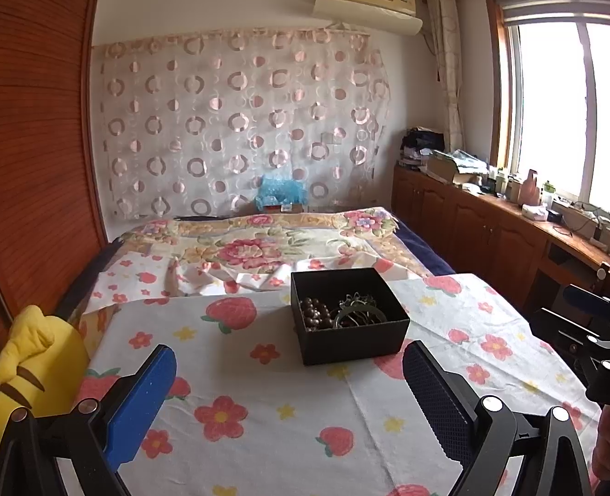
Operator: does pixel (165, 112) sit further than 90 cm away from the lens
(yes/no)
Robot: yes
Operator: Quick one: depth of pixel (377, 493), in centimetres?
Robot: 17.1 cm
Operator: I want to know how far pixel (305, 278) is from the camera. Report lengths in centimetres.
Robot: 40.3 cm
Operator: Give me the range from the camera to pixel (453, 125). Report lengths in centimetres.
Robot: 185.4 cm
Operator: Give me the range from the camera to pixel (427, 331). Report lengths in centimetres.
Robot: 37.2 cm
